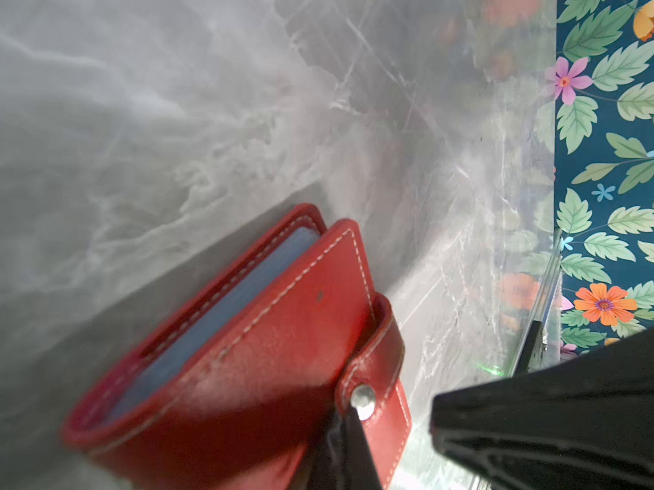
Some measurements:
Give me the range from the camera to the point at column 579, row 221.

0.485 m

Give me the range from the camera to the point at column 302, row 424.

0.078 m

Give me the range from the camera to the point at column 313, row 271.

0.078 m

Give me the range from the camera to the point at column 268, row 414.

0.070 m

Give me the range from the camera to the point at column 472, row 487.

0.246 m

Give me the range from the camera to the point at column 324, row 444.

0.075 m

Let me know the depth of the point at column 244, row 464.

0.066 m

